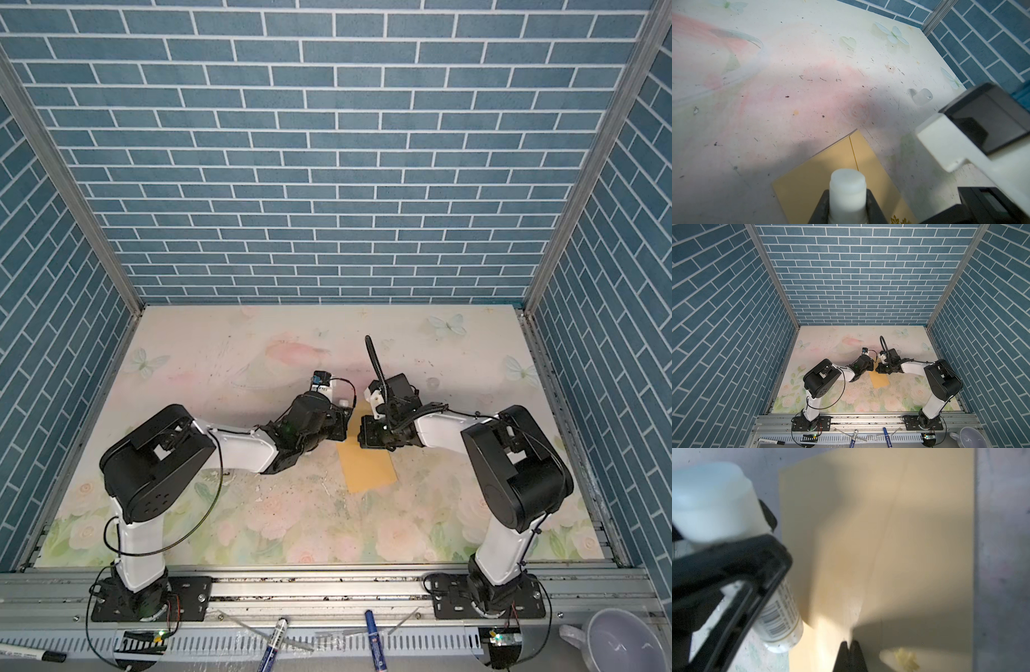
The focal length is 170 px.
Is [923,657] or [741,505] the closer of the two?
[741,505]

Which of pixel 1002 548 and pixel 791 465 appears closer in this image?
pixel 1002 548

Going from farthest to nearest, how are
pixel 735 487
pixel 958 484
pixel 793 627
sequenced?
pixel 793 627
pixel 958 484
pixel 735 487

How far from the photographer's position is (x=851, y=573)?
0.096m

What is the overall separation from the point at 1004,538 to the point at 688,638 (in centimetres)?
15.2

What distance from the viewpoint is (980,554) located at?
0.225 ft

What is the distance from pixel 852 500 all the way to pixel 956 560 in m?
0.056

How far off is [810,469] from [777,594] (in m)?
0.073

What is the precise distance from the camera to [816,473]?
0.335 feet

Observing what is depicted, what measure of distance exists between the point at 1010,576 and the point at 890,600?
47mm

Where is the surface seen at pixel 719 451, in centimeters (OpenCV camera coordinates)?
(-12.3, -9.5, 15.3)

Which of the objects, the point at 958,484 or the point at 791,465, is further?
the point at 791,465

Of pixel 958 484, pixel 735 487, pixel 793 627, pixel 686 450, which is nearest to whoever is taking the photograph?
pixel 735 487

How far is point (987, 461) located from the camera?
0.064m

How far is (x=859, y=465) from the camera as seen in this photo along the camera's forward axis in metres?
0.088

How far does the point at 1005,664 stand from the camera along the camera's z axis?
69 millimetres

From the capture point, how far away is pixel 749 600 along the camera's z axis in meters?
0.060

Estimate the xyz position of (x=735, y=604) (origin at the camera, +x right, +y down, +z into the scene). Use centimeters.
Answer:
(-4.1, 1.5, 6.0)

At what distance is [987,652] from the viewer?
7.1 centimetres

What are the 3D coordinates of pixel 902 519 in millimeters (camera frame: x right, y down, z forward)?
(24, -18, 80)

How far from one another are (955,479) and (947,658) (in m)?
0.071

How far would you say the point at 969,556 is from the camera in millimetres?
69
